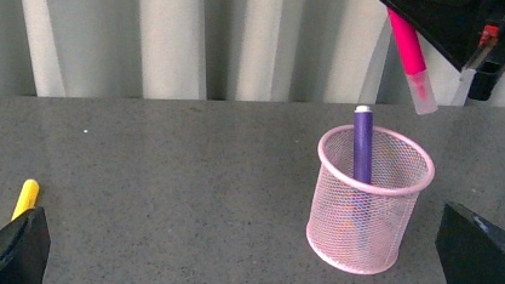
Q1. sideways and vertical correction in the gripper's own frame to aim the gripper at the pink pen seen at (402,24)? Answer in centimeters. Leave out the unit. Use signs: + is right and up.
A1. 13.2, -3.5

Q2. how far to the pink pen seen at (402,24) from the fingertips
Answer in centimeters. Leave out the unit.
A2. 26.9

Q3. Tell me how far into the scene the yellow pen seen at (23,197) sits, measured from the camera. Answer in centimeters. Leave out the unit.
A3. 46.2

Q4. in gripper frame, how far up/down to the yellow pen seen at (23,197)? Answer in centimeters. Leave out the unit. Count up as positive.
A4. -22.3

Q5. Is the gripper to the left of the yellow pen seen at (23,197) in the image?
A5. No.

